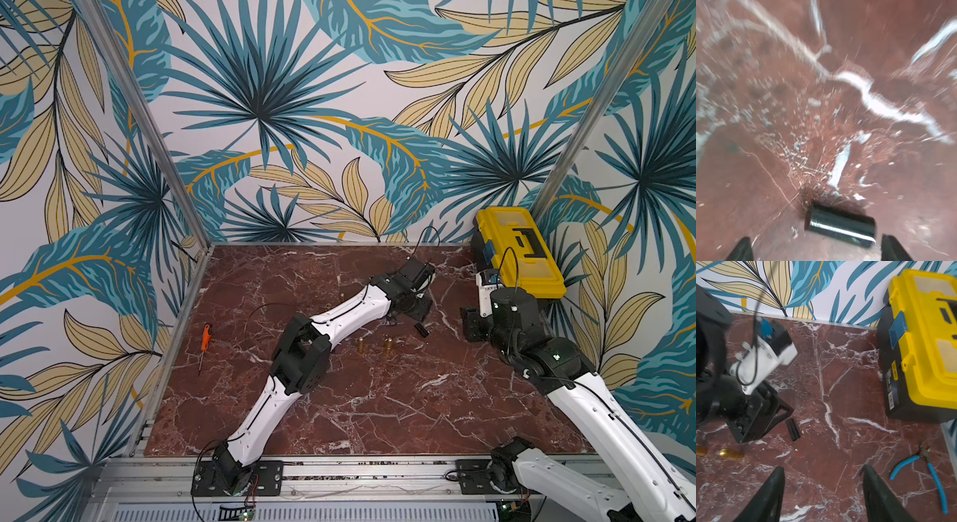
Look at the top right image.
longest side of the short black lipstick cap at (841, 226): 5 centimeters
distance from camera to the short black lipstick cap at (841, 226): 17 centimeters
